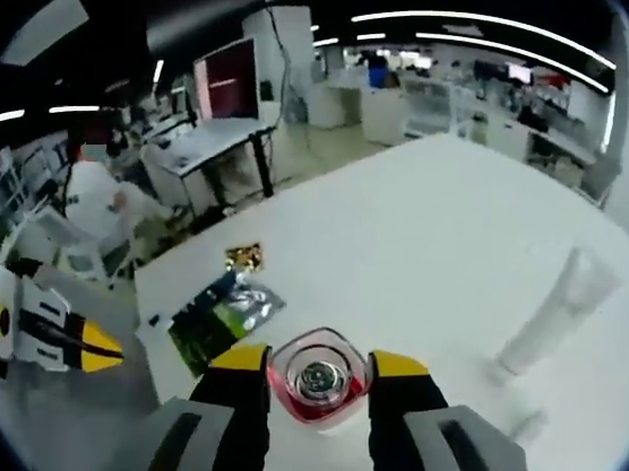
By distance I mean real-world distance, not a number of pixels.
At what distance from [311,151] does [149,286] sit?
271.6cm

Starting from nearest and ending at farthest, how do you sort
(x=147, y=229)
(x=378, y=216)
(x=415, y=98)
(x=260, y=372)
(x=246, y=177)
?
1. (x=260, y=372)
2. (x=378, y=216)
3. (x=147, y=229)
4. (x=415, y=98)
5. (x=246, y=177)

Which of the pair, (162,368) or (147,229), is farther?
(147,229)

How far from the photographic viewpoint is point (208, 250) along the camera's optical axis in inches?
16.23

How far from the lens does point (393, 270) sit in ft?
1.091

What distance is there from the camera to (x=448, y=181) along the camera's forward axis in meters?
0.524

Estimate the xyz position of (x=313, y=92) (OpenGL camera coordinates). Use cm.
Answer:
(-1.6, 221.1, -321.4)

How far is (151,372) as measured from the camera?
0.230 metres

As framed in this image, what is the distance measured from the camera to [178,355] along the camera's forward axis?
25.2 cm

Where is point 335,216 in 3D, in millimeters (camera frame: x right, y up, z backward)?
(39, 36, -448)

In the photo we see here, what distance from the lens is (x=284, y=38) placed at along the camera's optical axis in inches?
117.02

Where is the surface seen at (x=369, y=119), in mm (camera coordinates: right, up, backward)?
(676, 1453, -2679)

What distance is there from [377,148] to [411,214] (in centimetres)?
257.2

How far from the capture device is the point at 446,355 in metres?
0.221

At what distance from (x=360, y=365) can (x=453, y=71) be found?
475.4 cm

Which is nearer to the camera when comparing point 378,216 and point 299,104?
point 378,216

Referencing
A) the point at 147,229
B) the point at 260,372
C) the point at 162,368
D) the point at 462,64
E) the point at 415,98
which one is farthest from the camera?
the point at 462,64

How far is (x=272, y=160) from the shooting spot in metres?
2.041

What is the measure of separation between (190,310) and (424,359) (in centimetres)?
32.0

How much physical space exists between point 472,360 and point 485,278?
14.2cm

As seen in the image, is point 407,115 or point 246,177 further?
point 246,177

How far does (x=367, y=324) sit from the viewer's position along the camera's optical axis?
0.891ft

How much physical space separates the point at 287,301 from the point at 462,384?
24.6cm
